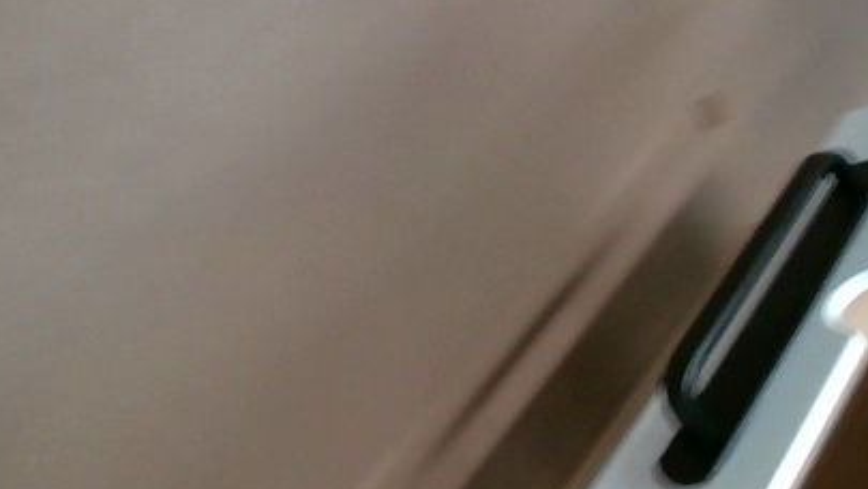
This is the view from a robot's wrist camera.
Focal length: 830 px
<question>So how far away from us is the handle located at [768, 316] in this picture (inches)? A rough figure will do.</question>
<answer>14</answer>
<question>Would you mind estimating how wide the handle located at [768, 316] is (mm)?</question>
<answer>37</answer>
